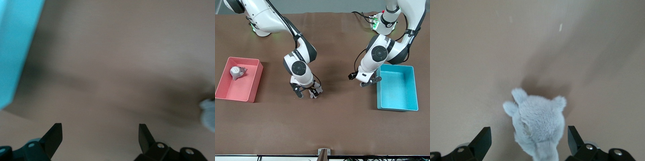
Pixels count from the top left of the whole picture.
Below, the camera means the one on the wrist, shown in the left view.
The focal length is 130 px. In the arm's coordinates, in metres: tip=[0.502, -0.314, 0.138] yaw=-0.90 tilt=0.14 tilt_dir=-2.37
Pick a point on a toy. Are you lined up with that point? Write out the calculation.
Toy: at (209, 113)
Spot straight below the gripper: (103, 95)
Gap right in the picture ≈ 0.248 m
Gap up in the picture ≈ -0.049 m
Picture right, in the arm's axes = (cos(yaw), sin(yaw)) = (cos(-0.90), sin(-0.90)) = (0.622, -0.783)
Picture up, in the arm's axes = (-sin(yaw), cos(yaw)) = (0.783, 0.622)
Move = gap right · picture right + gap up · picture up = 0.248 · (0.622, -0.783) + (-0.049) · (0.783, 0.622) = (0.116, -0.225) m
Goal = tip + move = (0.502, -0.314) + (0.116, -0.225) = (0.618, -0.539) m
Distance to move = √(0.116² + (-0.225)²) = 0.253 m
Lined up (within 0.02 m)? 0.253 ≥ 0.02, so no
